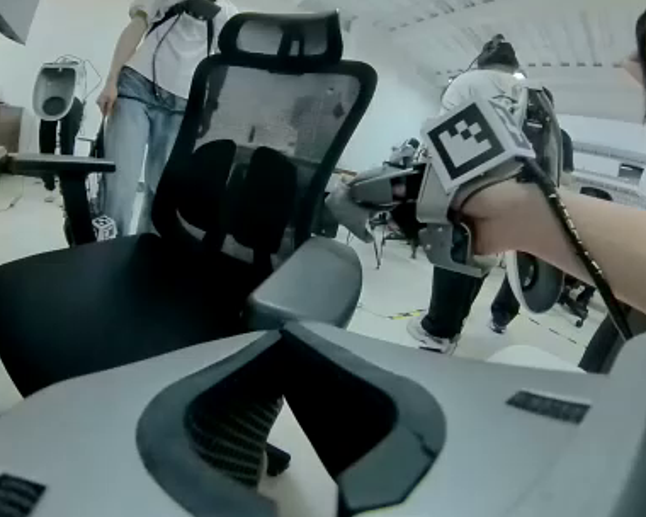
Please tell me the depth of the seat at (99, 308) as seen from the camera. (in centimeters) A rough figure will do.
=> 31
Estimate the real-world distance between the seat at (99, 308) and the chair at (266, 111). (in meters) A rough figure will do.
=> 0.51
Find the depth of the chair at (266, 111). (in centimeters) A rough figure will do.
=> 51
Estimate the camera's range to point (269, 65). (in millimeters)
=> 483
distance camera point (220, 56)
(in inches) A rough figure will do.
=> 19
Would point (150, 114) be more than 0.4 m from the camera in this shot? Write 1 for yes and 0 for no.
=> 1
